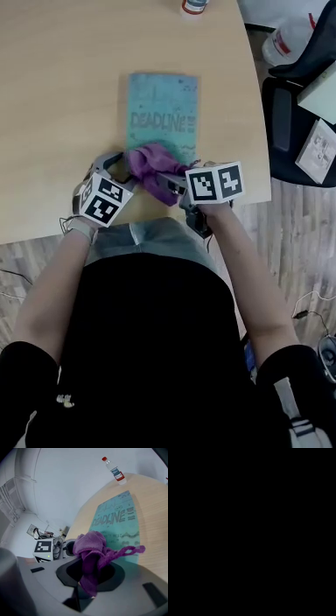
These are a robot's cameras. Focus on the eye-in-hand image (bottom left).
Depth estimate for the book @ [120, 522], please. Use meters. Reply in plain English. Relative to the camera, the book @ [120, 522] sits at a depth of 0.105 meters.
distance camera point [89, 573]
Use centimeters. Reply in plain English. The camera is separated from point [89, 573] by 8.4 centimeters.
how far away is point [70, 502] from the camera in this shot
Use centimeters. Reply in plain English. Along the camera's viewing axis, point [70, 502] is 100.5 centimeters out.
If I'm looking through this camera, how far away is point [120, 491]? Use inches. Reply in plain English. The z-distance from the camera to point [120, 491] is 7.5 inches.
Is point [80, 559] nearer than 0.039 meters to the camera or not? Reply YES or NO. NO
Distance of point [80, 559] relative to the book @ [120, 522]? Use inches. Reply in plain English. The 3D distance between the book @ [120, 522] and point [80, 559] comes to 5.0 inches.
